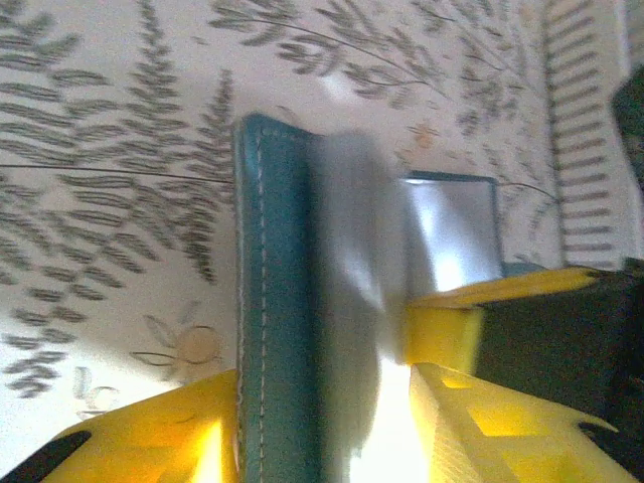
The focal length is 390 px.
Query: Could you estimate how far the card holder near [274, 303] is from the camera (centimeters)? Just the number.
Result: 10.5
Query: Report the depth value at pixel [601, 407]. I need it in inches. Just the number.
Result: 3.8
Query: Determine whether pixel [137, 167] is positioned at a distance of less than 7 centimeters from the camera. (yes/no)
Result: No
